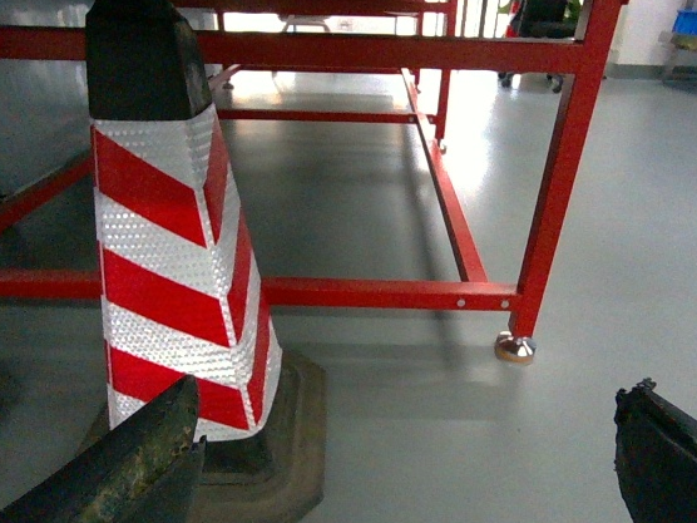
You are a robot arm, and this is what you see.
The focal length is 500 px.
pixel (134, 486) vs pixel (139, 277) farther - pixel (139, 277)
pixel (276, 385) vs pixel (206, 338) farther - pixel (276, 385)
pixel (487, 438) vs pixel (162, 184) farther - pixel (487, 438)
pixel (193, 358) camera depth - 23.4 in
